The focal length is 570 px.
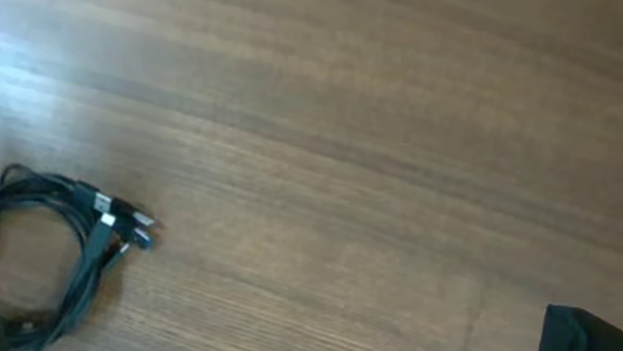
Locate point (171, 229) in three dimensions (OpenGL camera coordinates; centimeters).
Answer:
(-9.8, -3.7, -39.4)

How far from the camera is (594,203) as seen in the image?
39.9 cm

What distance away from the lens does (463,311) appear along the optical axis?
0.386 m

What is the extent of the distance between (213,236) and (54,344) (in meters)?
0.128

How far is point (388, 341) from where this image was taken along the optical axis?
0.383m

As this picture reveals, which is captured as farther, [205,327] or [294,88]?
[294,88]

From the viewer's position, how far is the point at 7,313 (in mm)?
384

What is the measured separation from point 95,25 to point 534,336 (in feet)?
1.254

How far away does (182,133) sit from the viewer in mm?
406

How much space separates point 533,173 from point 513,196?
0.070 ft

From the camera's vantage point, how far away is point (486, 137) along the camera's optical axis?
0.406 meters

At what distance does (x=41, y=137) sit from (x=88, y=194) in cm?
7.4

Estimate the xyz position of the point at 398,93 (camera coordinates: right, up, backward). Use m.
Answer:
(0.063, 0.060, -0.412)

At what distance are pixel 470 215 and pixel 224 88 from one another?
0.196 m

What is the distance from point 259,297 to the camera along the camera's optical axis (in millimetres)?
387

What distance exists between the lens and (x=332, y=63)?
415 millimetres

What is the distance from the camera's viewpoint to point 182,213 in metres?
0.396

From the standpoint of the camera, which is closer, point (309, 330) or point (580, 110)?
point (309, 330)

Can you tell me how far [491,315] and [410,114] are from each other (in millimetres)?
144

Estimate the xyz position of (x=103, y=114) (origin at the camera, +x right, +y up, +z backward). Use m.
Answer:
(-0.154, 0.045, -0.408)
